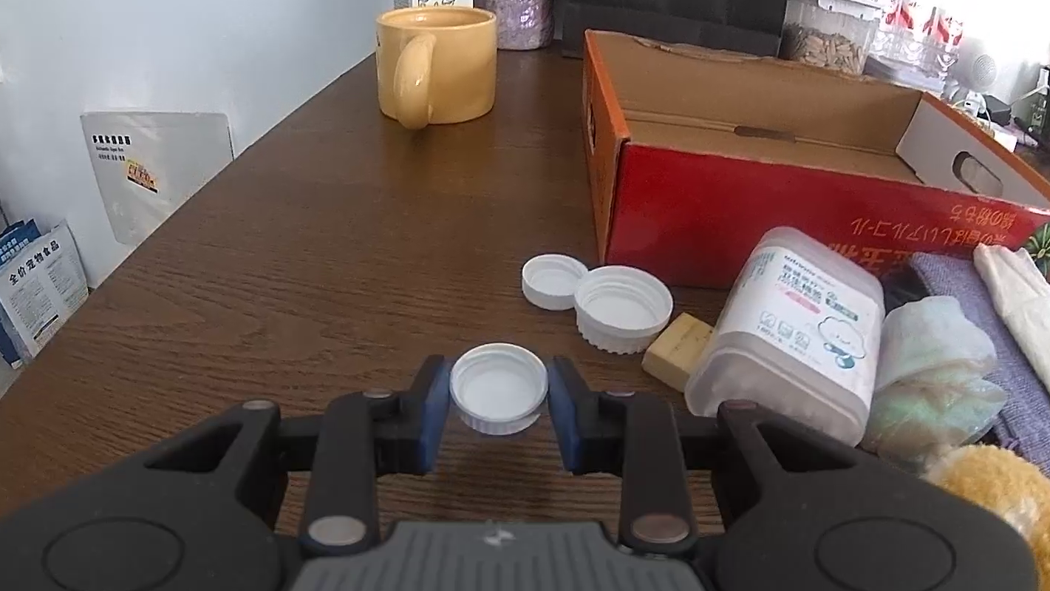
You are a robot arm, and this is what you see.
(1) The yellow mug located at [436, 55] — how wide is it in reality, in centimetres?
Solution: 9.1 cm
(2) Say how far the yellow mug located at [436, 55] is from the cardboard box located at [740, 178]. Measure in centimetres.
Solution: 24.1 cm
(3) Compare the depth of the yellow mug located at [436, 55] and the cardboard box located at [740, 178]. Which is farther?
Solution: the yellow mug
